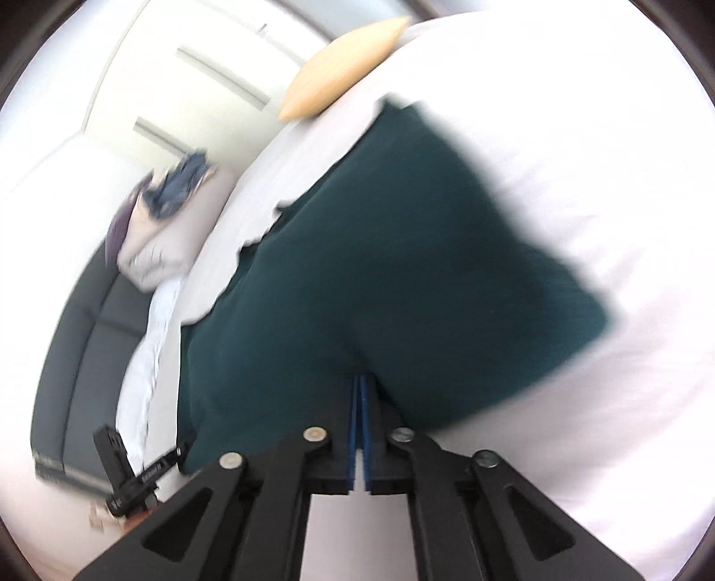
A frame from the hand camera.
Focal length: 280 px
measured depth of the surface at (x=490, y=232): 0.10 m
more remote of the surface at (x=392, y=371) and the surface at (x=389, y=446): the surface at (x=392, y=371)
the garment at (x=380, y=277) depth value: 0.13 m
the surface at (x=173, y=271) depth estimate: 1.07 m
